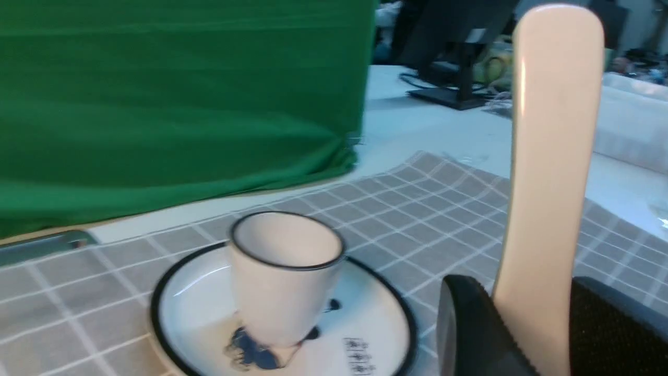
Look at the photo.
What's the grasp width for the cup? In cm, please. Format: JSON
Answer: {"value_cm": 6.5}
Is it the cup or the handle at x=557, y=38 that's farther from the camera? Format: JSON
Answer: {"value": "cup"}
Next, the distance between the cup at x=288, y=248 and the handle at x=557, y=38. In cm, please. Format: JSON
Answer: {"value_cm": 25.3}
